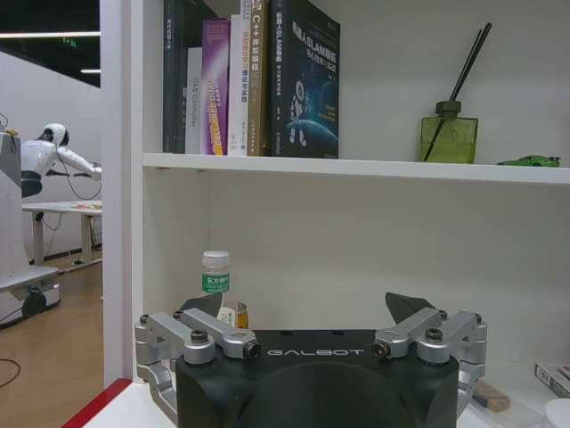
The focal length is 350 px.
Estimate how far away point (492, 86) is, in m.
0.603
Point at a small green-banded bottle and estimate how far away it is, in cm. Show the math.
Pixel: (456, 142)
Endpoints: (421, 130), (477, 134)
Apparent size = sqrt((477 - 421)^2 + (134 - 130)^2) = 56 px
True size: about 8.8 cm
Distance = focal length * true size / apparent size = 350 * 8.8 / 56 = 55.0 cm
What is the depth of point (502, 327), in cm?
64.1
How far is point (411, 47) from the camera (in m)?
0.619
